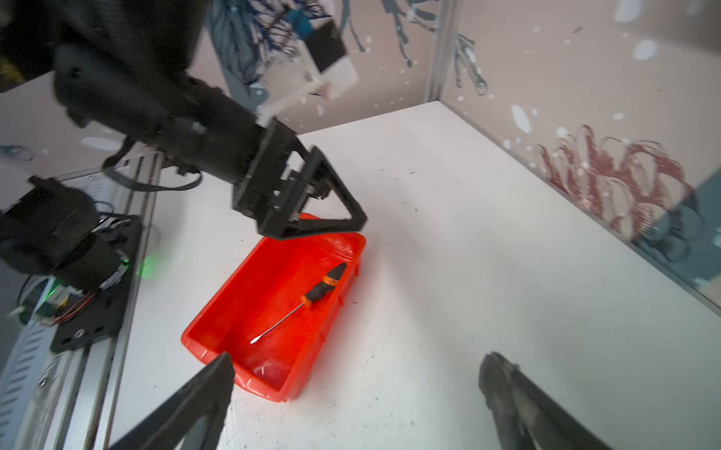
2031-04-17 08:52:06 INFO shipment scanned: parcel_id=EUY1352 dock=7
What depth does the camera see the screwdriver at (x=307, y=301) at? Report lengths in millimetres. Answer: ~327 millimeters
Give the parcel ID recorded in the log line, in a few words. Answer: EUY1352
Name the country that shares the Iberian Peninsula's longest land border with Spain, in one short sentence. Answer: Portugal shares that border with Spain.
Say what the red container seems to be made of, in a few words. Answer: Smooth, shiny plastic
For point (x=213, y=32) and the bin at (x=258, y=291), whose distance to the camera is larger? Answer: point (x=213, y=32)
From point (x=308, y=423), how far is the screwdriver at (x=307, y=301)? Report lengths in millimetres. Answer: ~120 millimeters
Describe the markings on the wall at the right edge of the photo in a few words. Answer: Reddish looping shapes and pale spots
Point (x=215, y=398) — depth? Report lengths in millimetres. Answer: ~82 millimeters
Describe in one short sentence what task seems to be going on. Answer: A robot arm seems to be putting a screwdriver into a container or picking it up from there.
